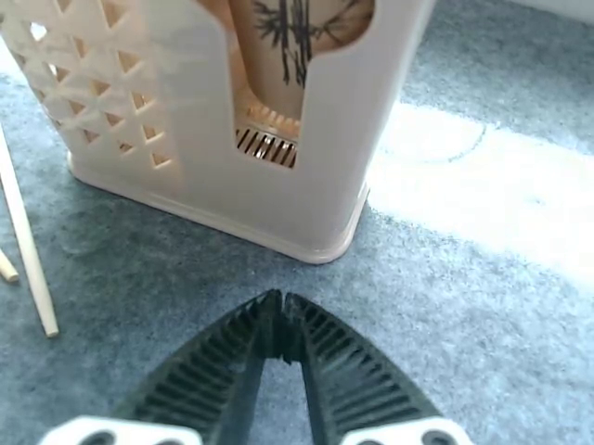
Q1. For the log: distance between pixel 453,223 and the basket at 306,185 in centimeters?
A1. ~9.6 cm.

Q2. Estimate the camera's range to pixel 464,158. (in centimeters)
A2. ~23.5 cm.

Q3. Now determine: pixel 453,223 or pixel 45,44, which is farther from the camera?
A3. Pixel 453,223.

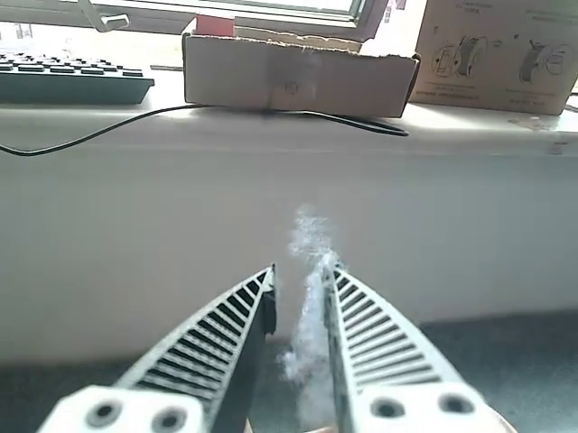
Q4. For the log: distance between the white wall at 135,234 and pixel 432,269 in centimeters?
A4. ~33.0 cm.

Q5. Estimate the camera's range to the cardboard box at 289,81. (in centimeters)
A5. ~31.1 cm.

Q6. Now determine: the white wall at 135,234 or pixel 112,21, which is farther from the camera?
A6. Pixel 112,21.

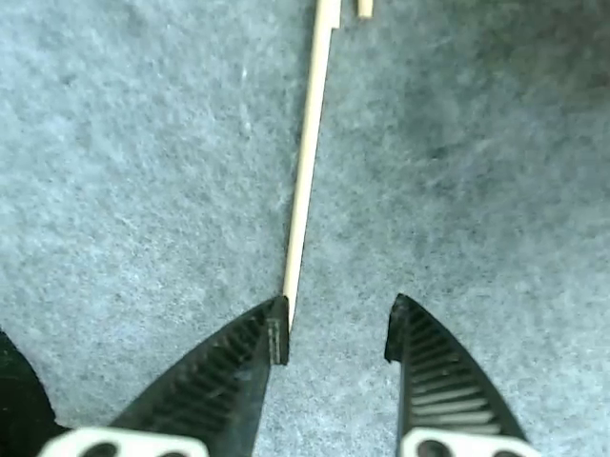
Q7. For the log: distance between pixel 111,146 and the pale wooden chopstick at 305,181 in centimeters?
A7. ~7.0 cm.

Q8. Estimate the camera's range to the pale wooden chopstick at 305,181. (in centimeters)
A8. ~15.7 cm.

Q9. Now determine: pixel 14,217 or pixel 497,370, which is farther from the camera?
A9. Pixel 497,370.

